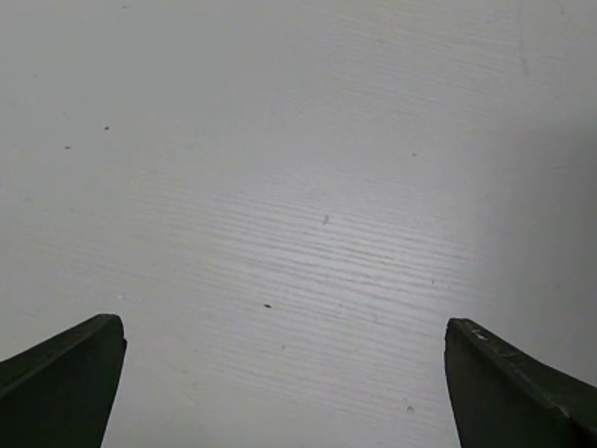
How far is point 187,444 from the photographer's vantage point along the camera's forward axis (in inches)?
12.19

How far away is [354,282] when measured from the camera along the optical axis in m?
0.350

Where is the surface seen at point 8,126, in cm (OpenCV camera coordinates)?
(-18.2, -6.1, 36.6)

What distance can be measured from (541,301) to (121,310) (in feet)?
0.835

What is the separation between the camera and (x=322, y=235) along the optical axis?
358 mm

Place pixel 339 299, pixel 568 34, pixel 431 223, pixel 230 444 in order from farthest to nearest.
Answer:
pixel 568 34 > pixel 431 223 > pixel 339 299 > pixel 230 444

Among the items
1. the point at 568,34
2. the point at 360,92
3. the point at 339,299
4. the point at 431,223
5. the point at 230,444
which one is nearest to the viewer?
the point at 230,444

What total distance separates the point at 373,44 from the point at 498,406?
0.343m

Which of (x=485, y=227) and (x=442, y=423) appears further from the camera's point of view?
(x=485, y=227)

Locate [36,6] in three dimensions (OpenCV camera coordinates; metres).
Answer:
(-0.176, -0.146, 0.397)

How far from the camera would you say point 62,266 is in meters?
0.338

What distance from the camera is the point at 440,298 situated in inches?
13.79

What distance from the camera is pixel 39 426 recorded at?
0.102m

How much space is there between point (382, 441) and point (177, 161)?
209 mm

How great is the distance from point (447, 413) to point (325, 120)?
19.9 cm

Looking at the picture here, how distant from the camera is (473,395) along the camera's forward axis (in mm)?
122

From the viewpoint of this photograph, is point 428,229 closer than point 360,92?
Yes

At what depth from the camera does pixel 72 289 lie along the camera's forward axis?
334 millimetres

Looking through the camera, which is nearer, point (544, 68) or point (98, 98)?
point (98, 98)

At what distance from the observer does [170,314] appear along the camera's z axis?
13.13 inches

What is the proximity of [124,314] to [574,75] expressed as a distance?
346 millimetres

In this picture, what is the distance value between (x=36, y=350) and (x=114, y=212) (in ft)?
0.813

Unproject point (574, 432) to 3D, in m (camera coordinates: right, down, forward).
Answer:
(0.038, 0.029, 0.077)
